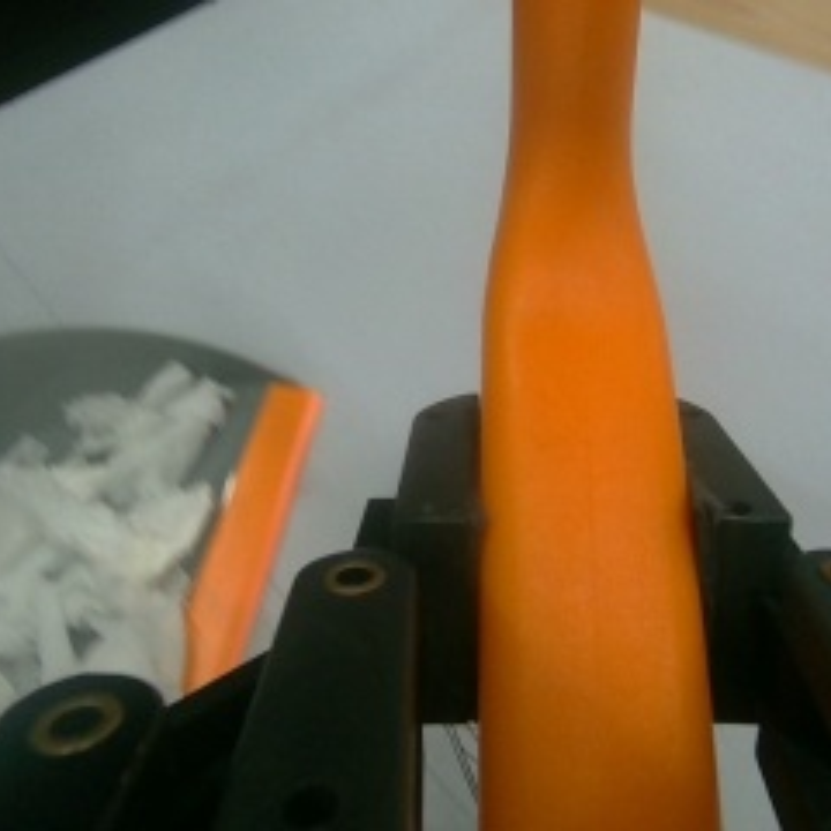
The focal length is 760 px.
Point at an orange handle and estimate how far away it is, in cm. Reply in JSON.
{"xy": [597, 694], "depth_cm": 7.0}
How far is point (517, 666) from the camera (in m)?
0.07
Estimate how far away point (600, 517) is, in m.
0.08
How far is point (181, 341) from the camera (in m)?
0.27
